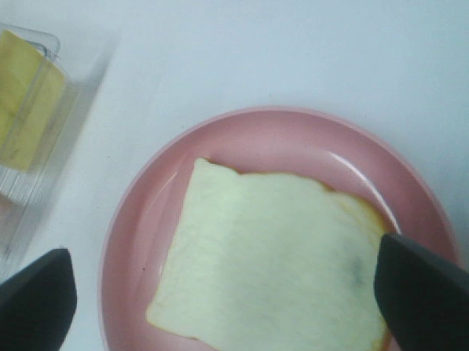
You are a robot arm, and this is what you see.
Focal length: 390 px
Compute the distance between the fingertips and the plate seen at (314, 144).
Answer:
Around 15.9 cm.
